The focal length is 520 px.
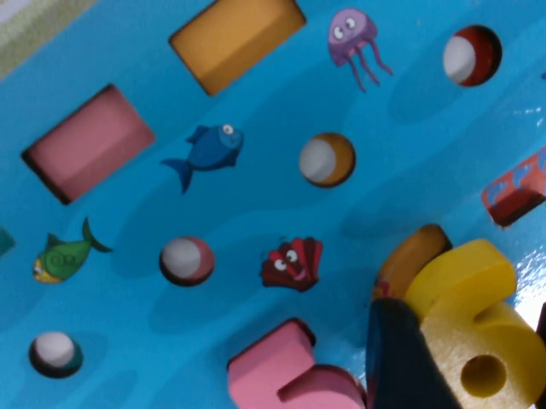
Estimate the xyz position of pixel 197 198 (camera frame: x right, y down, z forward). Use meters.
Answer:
(-0.015, -0.002, 0.100)

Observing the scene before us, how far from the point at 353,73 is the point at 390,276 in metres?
0.042

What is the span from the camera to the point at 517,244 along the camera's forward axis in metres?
0.112

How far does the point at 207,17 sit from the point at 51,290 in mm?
60

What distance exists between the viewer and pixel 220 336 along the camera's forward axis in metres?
0.109

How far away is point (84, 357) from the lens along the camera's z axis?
107 millimetres

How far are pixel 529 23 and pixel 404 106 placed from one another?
28mm

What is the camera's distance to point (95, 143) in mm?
96

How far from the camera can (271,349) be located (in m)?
0.107

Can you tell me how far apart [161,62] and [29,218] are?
0.038 m

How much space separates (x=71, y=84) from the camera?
93 millimetres

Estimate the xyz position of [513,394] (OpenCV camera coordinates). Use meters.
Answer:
(0.049, 0.038, 0.108)

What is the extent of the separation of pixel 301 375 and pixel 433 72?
2.66 inches

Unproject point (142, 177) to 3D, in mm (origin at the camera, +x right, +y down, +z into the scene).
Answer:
(-25, -6, 98)

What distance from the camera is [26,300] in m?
0.102

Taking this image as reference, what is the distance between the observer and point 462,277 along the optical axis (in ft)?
0.327

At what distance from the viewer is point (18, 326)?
0.104 m
